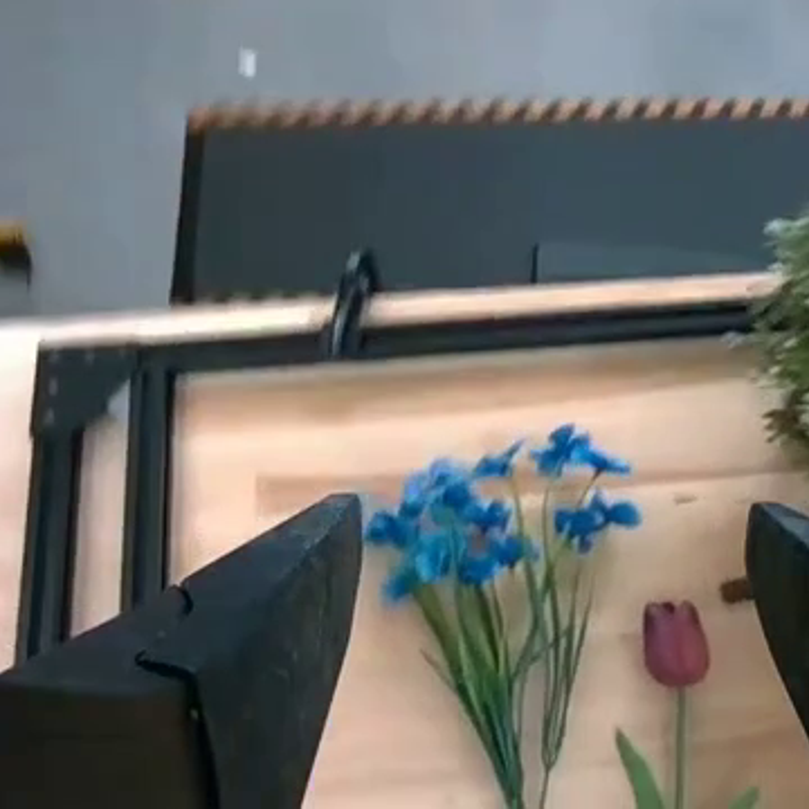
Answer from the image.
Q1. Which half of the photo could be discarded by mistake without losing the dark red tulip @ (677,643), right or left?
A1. left

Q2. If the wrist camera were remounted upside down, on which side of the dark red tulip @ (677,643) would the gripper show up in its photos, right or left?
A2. right

